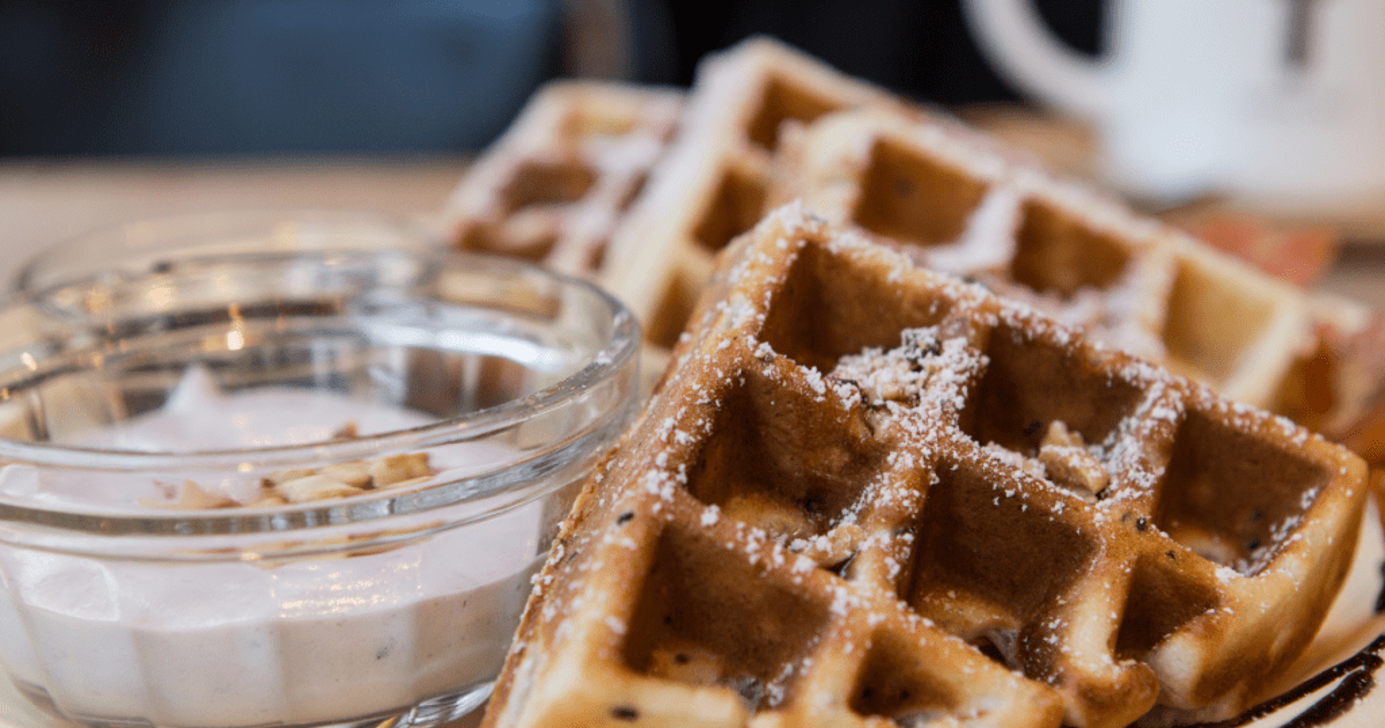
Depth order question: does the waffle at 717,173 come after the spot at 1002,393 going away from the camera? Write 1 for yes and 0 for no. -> 1
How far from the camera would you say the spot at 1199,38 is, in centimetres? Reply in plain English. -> Along the camera's viewing axis, the spot at 1199,38 is 44.3 centimetres out.
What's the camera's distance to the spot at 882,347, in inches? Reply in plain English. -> Measured from the camera, the spot at 882,347 is 9.4 inches away.
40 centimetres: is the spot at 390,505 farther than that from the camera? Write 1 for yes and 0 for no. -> 0
